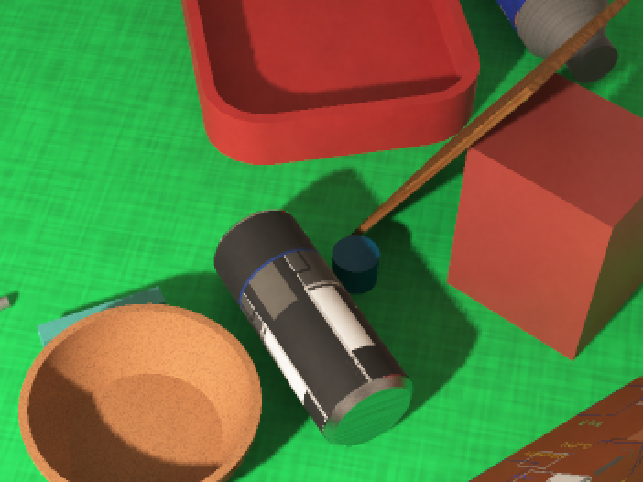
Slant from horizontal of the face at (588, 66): 90 deg
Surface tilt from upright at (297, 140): 0 deg
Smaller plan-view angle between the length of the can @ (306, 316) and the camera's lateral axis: 61 deg
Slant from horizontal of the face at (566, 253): 90 deg
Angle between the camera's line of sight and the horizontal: 50 deg
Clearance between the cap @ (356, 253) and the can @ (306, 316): 0.010m
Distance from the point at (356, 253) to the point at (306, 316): 0.079m
